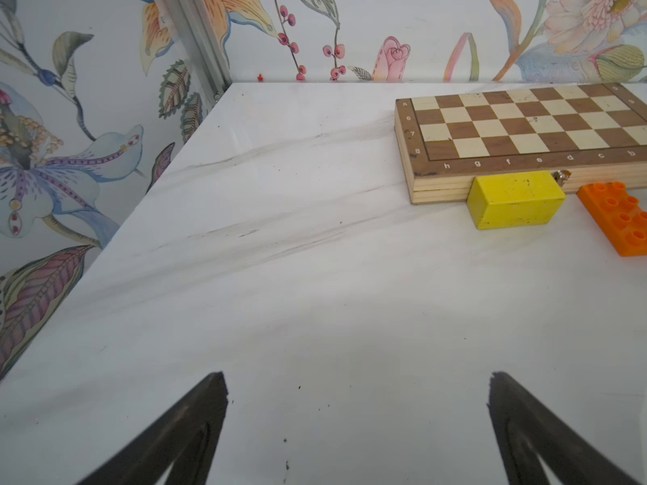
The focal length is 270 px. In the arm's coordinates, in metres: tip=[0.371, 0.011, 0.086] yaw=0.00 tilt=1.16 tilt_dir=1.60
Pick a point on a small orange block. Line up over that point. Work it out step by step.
Small orange block: pixel (627, 226)
Spot straight below the gripper: (363, 425)
Error right in the picture ≈ 0.205 m
Error up in the picture ≈ 0.117 m
Picture right, in the arm's axes = (cos(yaw), sin(yaw)) = (cos(0.00), sin(0.00)) = (1.000, 0.000)
Picture up, in the arm's axes = (-sin(yaw), cos(yaw)) = (0.000, 1.000)
Move = error right * picture right + error up * picture up = 0.205 * (1.000, 0.000) + 0.117 * (0.000, 1.000) = (0.205, 0.117) m
New position = tip + move = (0.371, 0.011) + (0.205, 0.117) = (0.576, 0.128) m
Length of the move = sqrt(0.205^2 + 0.117^2) = 0.236 m
Lined up to begin with (within 0.02 m)? 0.236 >= 0.02, so no
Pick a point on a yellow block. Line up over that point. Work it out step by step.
Yellow block: pixel (508, 199)
Spot straight below the gripper: (363, 425)
Error right in the picture ≈ 0.113 m
Error up in the picture ≈ 0.130 m
Picture right, in the arm's axes = (cos(yaw), sin(yaw)) = (cos(0.00), sin(0.00)) = (1.000, 0.000)
Picture up, in the arm's axes = (-sin(yaw), cos(yaw)) = (0.000, 1.000)
Move = error right * picture right + error up * picture up = 0.113 * (1.000, 0.000) + 0.130 * (0.000, 1.000) = (0.113, 0.130) m
New position = tip + move = (0.371, 0.011) + (0.113, 0.130) = (0.484, 0.141) m
Length of the move = sqrt(0.113^2 + 0.130^2) = 0.172 m
Lined up to begin with (within 0.02 m)? 0.172 >= 0.02, so no
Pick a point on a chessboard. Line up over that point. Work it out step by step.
Chessboard: pixel (586, 130)
Spot straight below the gripper: (363, 425)
Error right in the picture ≈ 0.208 m
Error up in the picture ≈ 0.205 m
Picture right, in the arm's axes = (cos(yaw), sin(yaw)) = (cos(0.00), sin(0.00)) = (1.000, 0.000)
Picture up, in the arm's axes = (-sin(yaw), cos(yaw)) = (0.000, 1.000)
Move = error right * picture right + error up * picture up = 0.208 * (1.000, 0.000) + 0.205 * (0.000, 1.000) = (0.208, 0.205) m
New position = tip + move = (0.371, 0.011) + (0.208, 0.205) = (0.579, 0.216) m
Length of the move = sqrt(0.208^2 + 0.205^2) = 0.292 m
Lined up to begin with (within 0.02 m)? 0.292 >= 0.02, so no
